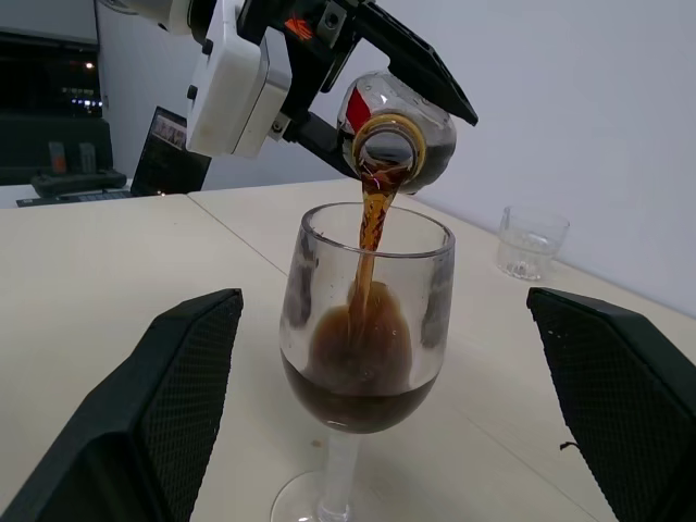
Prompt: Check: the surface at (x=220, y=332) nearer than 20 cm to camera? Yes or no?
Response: Yes

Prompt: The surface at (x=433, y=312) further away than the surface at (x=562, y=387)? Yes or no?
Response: Yes

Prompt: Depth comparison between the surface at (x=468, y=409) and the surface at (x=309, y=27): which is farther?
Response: The surface at (x=468, y=409)

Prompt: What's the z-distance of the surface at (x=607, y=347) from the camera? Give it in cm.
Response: Roughly 7.4 cm

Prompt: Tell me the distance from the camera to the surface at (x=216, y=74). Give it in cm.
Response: Roughly 15.2 cm

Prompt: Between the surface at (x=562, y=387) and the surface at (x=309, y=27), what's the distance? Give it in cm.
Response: Roughly 16.1 cm

